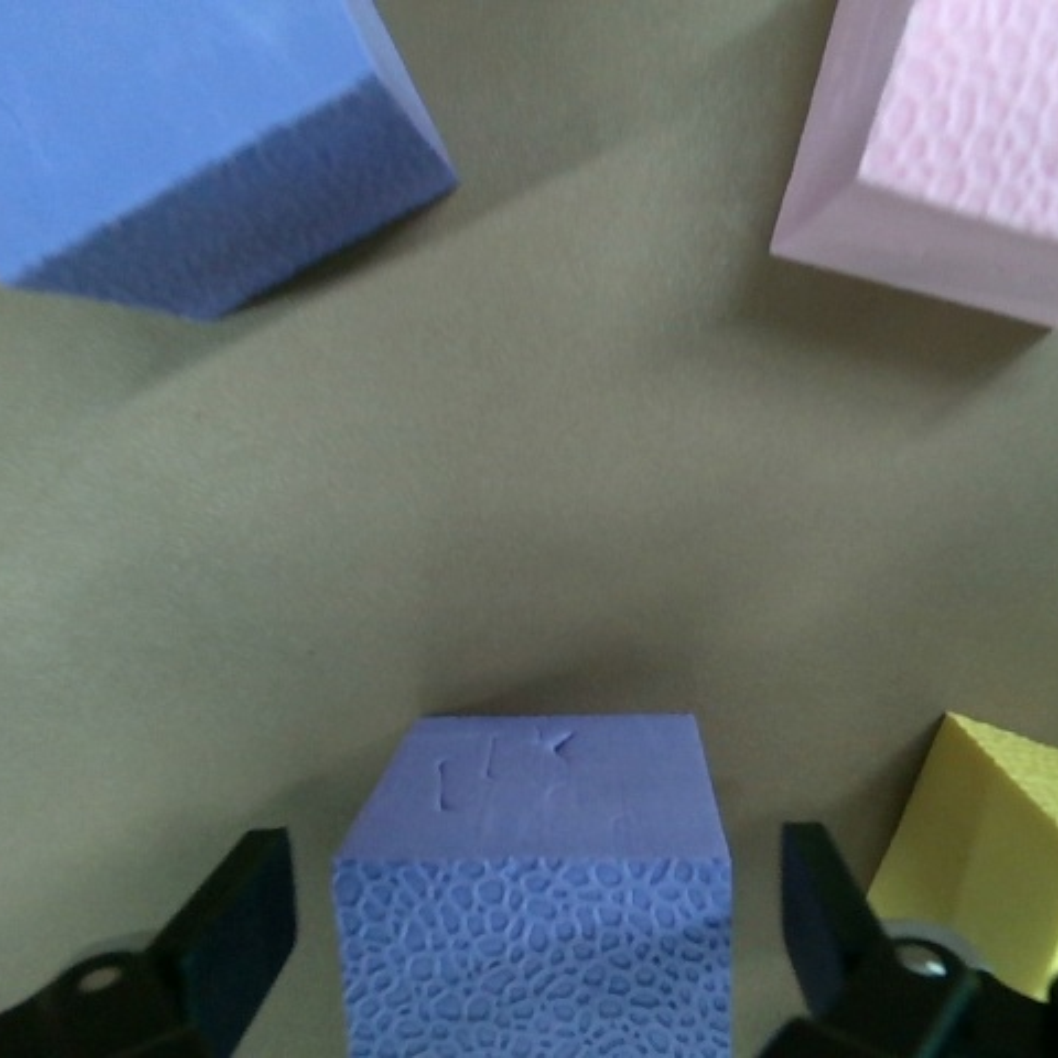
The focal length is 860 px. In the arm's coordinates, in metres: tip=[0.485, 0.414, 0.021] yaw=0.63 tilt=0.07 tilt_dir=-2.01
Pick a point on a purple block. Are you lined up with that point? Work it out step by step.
Purple block: pixel (532, 869)
Spot straight below the gripper: (537, 843)
Error right in the picture ≈ 0.003 m
Error up in the picture ≈ 0.015 m (measured in the arm's xy plane; from this camera angle, the point appears below the landing spot)
Picture right, in the arm's axes = (cos(yaw), sin(yaw)) = (cos(0.63), sin(0.63)) = (0.808, 0.589)
Picture up, in the arm's axes = (-sin(yaw), cos(yaw)) = (-0.589, 0.808)
Move = error right × picture right + error up × picture up = 0.003 × (0.808, 0.589) + 0.015 × (-0.589, 0.808) = (-0.006, 0.014) m
Target = tip + move = (0.485, 0.414) + (-0.006, 0.014) = (0.479, 0.428) m
Length of the move = √((-0.006)² + 0.014²) = 0.015 m
Lined up (within 0.02 m)? 0.015 < 0.02, so yes
